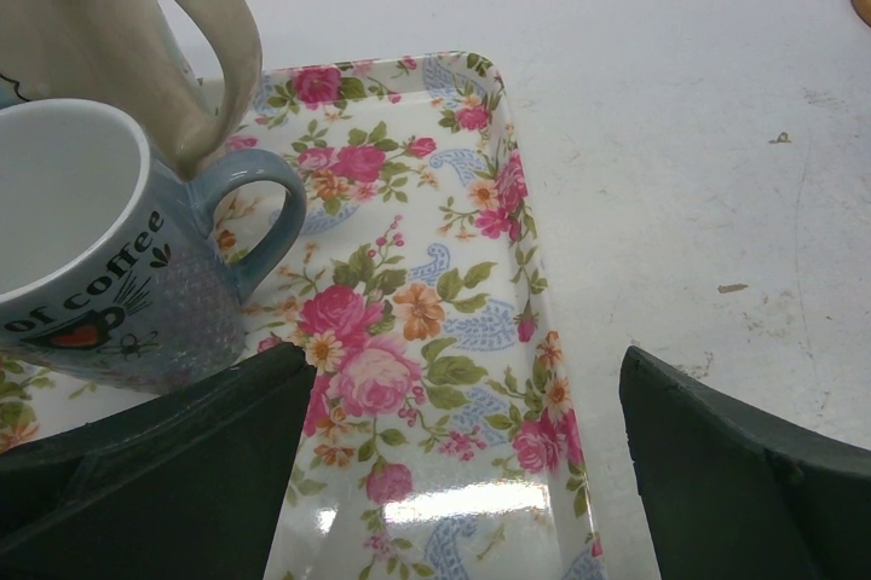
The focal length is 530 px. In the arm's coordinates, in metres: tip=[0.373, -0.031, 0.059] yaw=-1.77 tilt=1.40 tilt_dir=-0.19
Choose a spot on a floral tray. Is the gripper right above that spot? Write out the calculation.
Floral tray: pixel (439, 483)
Going straight down, the gripper lands at: (466, 408)
Offset right in the image ≈ -0.008 m
Offset up in the image ≈ -0.026 m
Image right, in the arm's axes = (cos(yaw), sin(yaw)) = (cos(-1.77), sin(-1.77)) = (-0.198, -0.980)
Image up, in the arm's axes = (-sin(yaw), cos(yaw)) = (0.980, -0.198)
Move = offset right · image right + offset up · image up = -0.008 · (-0.198, -0.980) + (-0.026) · (0.980, -0.198) = (-0.024, 0.013) m
Goal = tip + move = (0.373, -0.031) + (-0.024, 0.013) = (0.349, -0.018) m
Length of the move = √((-0.024)² + 0.013²) = 0.027 m
Lined up (within 0.02 m)? 0.027 ≥ 0.02, so no
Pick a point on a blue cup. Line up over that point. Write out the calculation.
Blue cup: pixel (108, 295)
Going straight down, the gripper lands at: (466, 408)
Offset right in the image ≈ -0.086 m
Offset up in the image ≈ 0.004 m
Image right, in the arm's axes = (cos(yaw), sin(yaw)) = (cos(-1.77), sin(-1.77)) = (-0.198, -0.980)
Image up, in the arm's axes = (-sin(yaw), cos(yaw)) = (0.980, -0.198)
Move = offset right · image right + offset up · image up = -0.086 · (-0.198, -0.980) + 0.004 · (0.980, -0.198) = (0.021, 0.083) m
Goal = tip + move = (0.373, -0.031) + (0.021, 0.083) = (0.394, 0.052) m
Length of the move = √(0.021² + 0.083²) = 0.086 m
Lined up before moving (within 0.02 m)? 0.086 ≥ 0.02, so no
